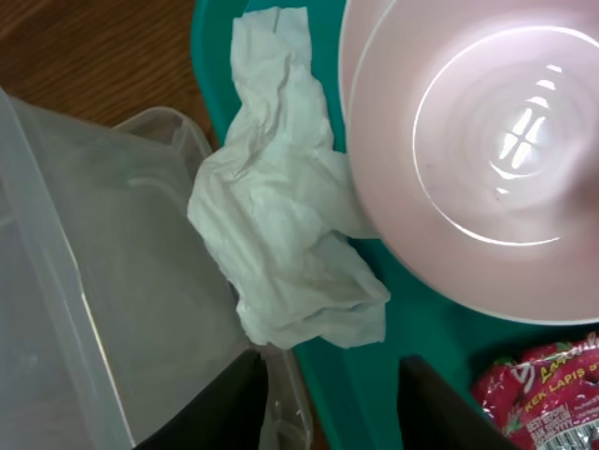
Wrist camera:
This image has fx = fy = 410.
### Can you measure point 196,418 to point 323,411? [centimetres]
13.4 centimetres

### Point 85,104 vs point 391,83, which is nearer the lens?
point 391,83

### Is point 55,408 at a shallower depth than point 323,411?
nope

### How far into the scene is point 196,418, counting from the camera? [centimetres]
6.4 centimetres

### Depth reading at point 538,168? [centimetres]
15.3 centimetres

